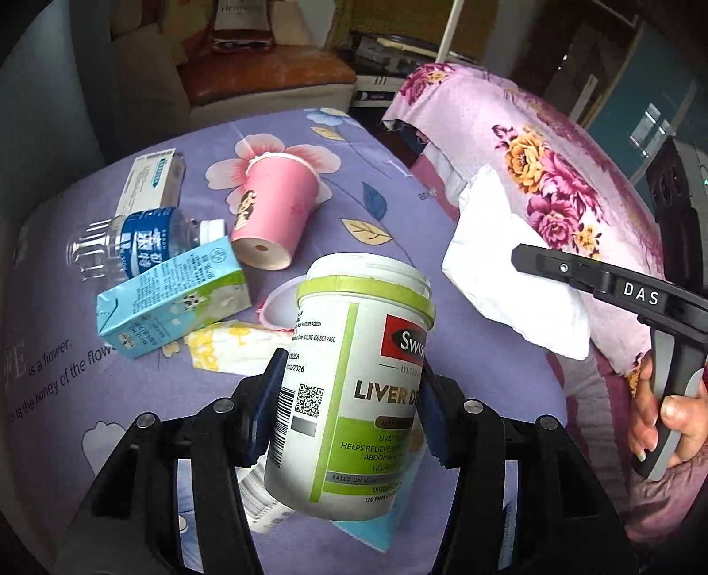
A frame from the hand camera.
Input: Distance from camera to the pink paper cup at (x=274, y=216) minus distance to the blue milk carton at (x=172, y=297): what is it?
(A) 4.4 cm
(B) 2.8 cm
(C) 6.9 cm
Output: A
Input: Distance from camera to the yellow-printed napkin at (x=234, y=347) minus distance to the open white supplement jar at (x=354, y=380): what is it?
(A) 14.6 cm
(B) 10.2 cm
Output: B
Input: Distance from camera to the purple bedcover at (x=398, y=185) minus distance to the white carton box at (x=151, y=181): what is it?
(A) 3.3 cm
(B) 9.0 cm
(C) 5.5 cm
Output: B
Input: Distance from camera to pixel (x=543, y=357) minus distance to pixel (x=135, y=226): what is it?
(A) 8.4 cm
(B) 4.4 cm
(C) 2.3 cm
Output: A
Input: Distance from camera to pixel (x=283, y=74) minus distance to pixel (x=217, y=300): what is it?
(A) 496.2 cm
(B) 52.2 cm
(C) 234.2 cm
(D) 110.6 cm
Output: B
